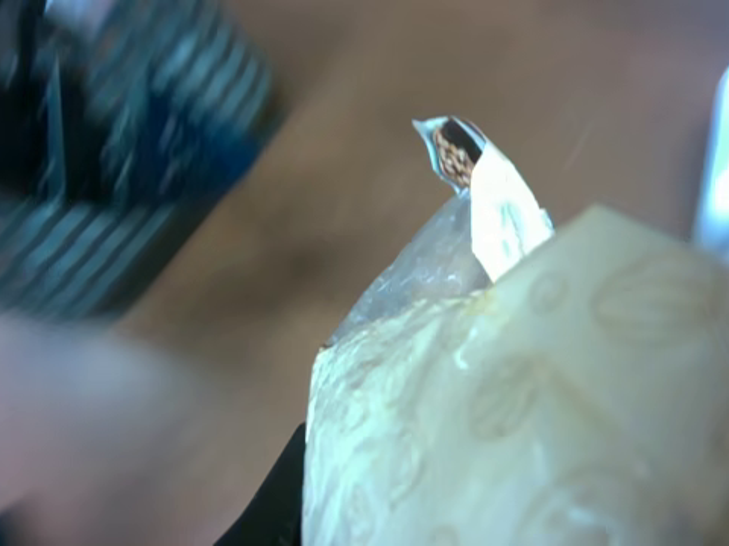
1. Distance of point (213,247) from the lens?
546 millimeters
2. which is nearer, point (55,288) or point (277,37)
point (55,288)
3. Find the difference in distance from the camera, point (148,278) versus point (676,149).
221 millimeters
4. What depth does the camera see point (509,32) at?
456 millimeters
5. Estimate how far from the lens point (383,194) is.
459 millimeters
